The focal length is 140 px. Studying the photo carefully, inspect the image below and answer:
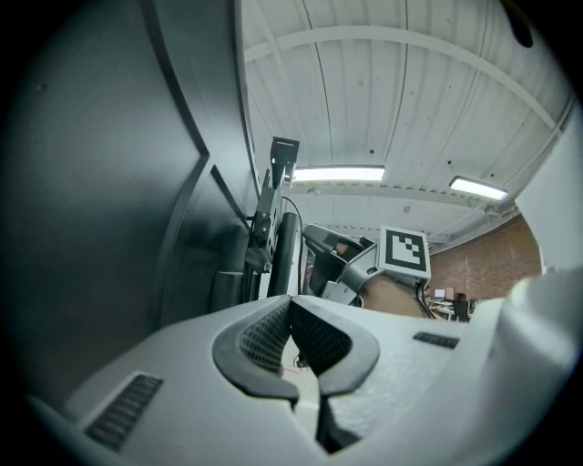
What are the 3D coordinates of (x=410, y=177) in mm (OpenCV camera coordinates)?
(1818, -819, 1623)

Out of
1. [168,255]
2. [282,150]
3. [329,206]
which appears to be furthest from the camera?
[329,206]

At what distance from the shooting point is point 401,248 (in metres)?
0.138

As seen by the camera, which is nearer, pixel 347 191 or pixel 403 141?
pixel 403 141

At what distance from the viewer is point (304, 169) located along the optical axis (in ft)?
4.925

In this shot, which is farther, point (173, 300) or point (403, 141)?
point (403, 141)

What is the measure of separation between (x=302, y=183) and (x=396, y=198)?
1.628 m

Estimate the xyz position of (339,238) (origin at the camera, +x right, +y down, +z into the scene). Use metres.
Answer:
(0.070, 0.010, 0.191)

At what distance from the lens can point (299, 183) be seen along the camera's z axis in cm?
241.4

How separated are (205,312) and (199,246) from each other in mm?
114

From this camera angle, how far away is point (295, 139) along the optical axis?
5.113 feet

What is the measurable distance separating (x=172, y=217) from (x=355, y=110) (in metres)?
1.714

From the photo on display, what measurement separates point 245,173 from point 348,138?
5.415 feet

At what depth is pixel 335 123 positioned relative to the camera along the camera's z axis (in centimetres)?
124.9

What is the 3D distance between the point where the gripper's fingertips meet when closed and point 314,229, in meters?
0.125

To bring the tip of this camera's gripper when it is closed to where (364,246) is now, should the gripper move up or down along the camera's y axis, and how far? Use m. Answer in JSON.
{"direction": "up", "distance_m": 0.033}

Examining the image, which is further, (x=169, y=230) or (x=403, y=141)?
(x=403, y=141)

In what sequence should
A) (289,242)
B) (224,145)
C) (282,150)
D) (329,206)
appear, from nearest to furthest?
(224,145) < (289,242) < (282,150) < (329,206)

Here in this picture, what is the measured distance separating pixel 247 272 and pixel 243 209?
0.469 feet

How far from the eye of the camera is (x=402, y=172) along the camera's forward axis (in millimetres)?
1605

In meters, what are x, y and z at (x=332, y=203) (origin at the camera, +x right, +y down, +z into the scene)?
(0.916, -0.594, 2.873)

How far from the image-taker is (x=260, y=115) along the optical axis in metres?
1.281

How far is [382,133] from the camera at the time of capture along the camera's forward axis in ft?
3.888

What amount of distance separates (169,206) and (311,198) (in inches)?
114.20

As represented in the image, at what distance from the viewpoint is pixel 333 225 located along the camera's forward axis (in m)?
4.014

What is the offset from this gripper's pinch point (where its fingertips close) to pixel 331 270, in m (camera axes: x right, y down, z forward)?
(0.051, 0.005, 0.082)

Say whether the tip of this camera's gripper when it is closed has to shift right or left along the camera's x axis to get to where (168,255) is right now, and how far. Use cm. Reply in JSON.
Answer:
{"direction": "left", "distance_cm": 12.0}
